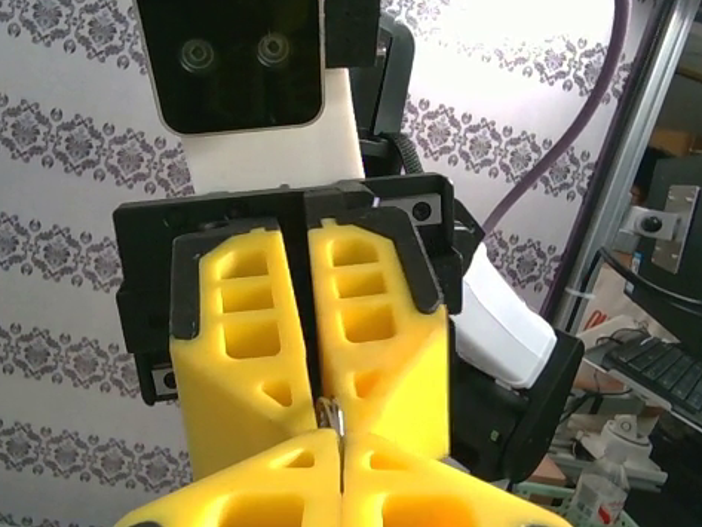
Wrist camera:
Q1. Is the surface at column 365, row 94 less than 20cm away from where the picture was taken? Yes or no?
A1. No.

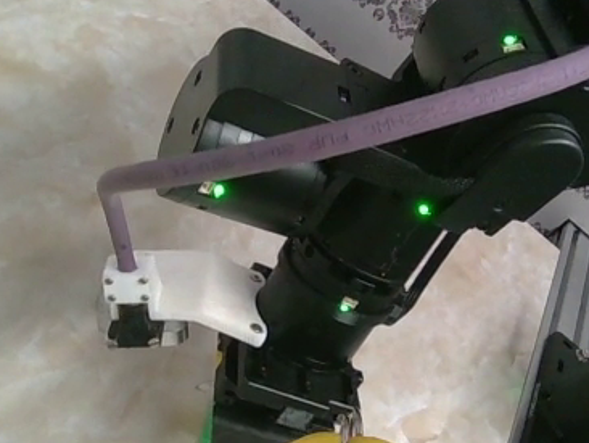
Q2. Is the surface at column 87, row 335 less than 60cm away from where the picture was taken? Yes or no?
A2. Yes.

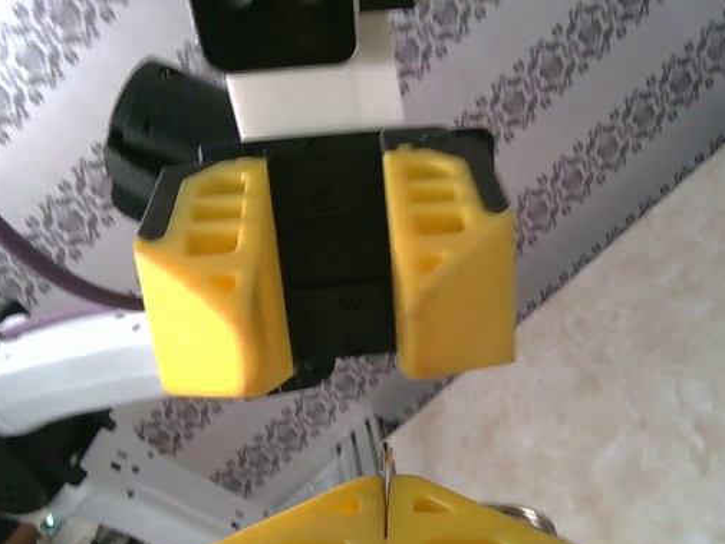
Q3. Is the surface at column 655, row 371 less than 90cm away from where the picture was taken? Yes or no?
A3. Yes.

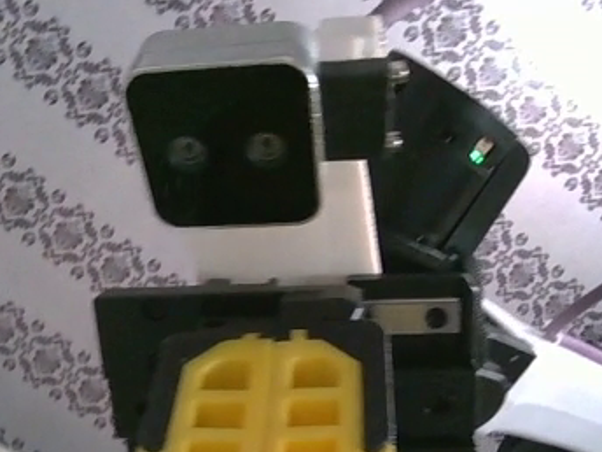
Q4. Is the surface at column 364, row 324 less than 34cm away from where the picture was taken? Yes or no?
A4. Yes.

